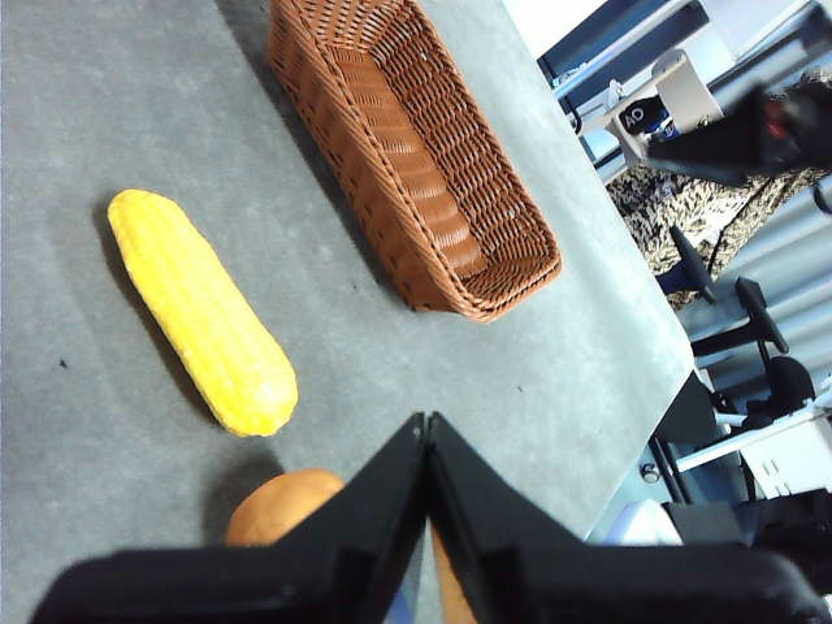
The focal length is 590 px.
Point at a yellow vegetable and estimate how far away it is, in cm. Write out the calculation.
Pixel: (202, 313)
Edge pixels: (128, 190), (277, 429)
Size in pixels = sqrt((277 - 128)^2 + (429 - 190)^2) = 282 px
Actual size: about 13.5 cm
Distance = focal length * actual size / size in pixels = 590 * 13.5 / 282 = 28.2 cm
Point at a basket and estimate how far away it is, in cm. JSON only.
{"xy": [416, 156], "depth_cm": 52.5}
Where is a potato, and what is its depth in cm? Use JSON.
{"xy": [280, 508], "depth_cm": 24.1}
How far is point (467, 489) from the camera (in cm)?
9.4
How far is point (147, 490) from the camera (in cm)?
25.4
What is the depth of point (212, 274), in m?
0.280
